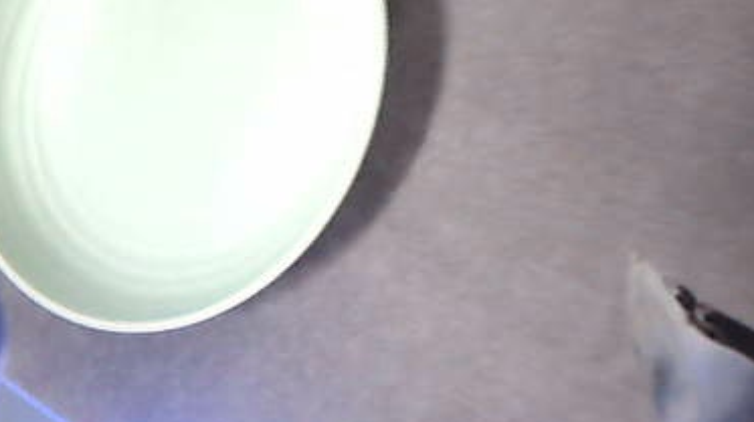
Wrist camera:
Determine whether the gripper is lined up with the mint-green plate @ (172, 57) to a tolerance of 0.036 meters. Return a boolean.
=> False
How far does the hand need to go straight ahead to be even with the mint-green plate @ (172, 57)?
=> Approx. 0.234 meters.
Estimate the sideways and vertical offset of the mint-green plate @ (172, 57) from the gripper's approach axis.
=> Left 0.060 meters; down 0.034 meters.
